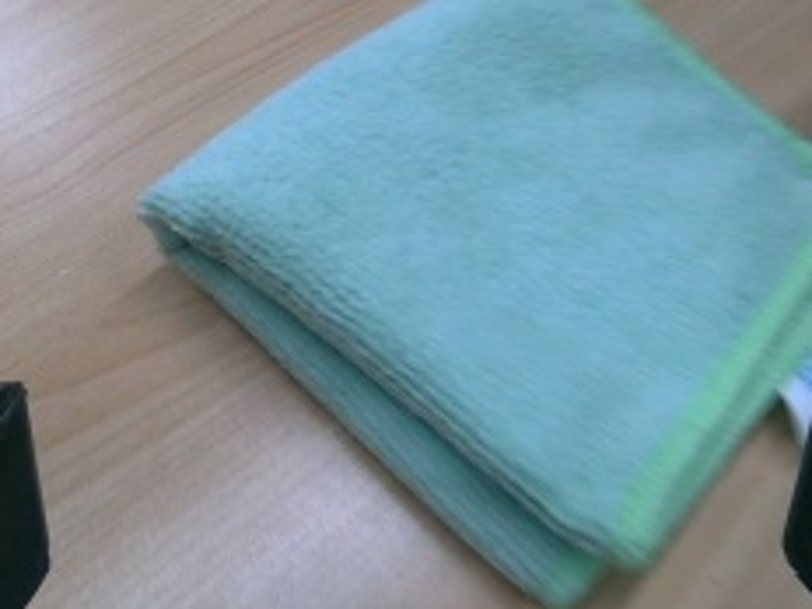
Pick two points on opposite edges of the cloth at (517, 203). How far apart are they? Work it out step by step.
Physical size: about 11.6 cm
Edge pixels: (355, 46), (748, 426)
Apparent size = sqrt((748 - 355)^2 + (426 - 46)^2) = 547 px
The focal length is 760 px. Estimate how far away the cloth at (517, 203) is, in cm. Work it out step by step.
Depth = focal length * physical size / apparent size = 760 * 11.6 / 547 = 16.1 cm
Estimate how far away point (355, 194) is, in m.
0.153
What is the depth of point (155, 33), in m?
0.212
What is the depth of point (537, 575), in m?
0.138
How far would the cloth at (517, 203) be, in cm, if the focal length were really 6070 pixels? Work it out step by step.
Depth = focal length * physical size / apparent size = 6070 * 11.6 / 547 = 128.7 cm
